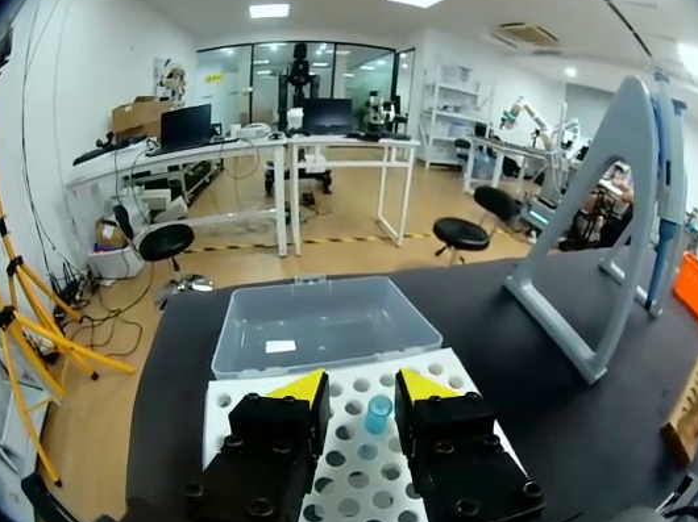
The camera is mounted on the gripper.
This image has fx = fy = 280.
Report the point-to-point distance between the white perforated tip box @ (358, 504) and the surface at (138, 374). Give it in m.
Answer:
1.33
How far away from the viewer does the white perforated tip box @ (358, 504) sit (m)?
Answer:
0.07
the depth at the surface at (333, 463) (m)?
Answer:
0.09
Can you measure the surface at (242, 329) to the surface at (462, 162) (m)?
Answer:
4.61
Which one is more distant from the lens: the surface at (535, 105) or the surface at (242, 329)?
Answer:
surface at (535, 105)
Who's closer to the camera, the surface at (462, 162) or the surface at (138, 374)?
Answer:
surface at (138, 374)
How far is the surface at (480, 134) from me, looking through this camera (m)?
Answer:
4.33
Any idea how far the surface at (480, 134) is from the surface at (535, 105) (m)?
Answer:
1.66
